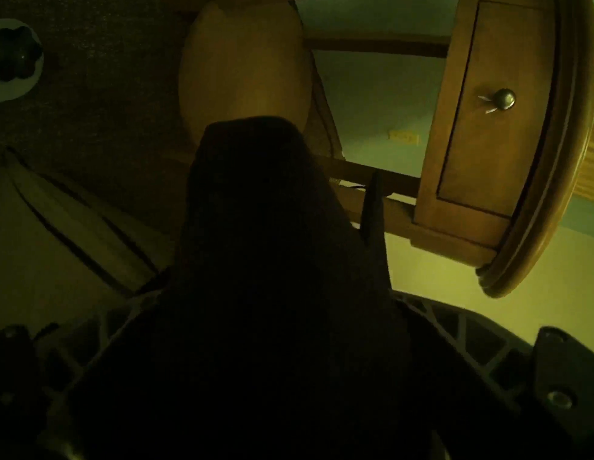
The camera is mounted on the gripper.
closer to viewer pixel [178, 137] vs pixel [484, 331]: Pixel [484, 331].
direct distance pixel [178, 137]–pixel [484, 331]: 642mm.
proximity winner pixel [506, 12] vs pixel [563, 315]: Pixel [506, 12].
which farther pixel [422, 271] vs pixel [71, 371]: Pixel [422, 271].
